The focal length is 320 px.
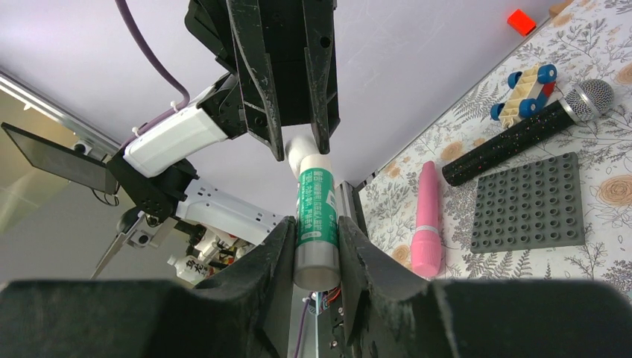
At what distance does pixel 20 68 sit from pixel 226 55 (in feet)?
2.301

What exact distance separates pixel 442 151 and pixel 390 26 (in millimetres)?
291

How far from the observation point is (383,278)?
76 millimetres

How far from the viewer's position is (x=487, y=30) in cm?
69.5

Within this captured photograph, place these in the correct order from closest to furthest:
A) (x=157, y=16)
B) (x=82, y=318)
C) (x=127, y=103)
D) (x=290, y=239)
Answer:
(x=82, y=318) → (x=290, y=239) → (x=157, y=16) → (x=127, y=103)

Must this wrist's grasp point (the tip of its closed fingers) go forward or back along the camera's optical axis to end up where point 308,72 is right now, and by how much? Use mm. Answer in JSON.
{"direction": "forward", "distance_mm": 68}

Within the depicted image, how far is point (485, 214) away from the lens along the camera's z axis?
1.473 ft

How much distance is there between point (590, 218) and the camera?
353 mm

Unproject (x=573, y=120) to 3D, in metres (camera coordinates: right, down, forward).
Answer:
(0.332, -0.081, 0.415)

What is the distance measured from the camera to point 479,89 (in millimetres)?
647

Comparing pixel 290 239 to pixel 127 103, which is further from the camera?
pixel 127 103

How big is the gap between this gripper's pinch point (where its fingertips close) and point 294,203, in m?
0.784

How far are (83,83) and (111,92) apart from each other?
0.060 meters

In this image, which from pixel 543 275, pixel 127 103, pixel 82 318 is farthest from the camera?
pixel 127 103

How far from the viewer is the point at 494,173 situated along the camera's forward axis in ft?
1.624

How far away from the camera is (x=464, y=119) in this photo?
62.8 cm

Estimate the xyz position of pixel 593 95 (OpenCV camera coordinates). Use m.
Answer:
(0.335, -0.106, 0.389)

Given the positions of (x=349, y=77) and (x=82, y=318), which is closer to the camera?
(x=82, y=318)

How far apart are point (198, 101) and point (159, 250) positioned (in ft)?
2.733

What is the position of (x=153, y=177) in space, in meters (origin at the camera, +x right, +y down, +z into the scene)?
(-0.253, -0.008, 0.490)

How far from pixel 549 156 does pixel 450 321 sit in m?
0.509

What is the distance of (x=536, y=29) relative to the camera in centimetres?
64.7

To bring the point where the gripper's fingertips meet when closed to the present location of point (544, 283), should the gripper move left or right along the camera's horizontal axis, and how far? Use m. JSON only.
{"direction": "right", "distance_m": 0.024}

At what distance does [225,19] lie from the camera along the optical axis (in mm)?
299

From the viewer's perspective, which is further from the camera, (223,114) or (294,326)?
(294,326)

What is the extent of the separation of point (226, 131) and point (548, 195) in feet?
1.327

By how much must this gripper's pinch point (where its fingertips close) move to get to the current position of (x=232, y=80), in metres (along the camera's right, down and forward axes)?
(-0.094, -0.130, 0.203)
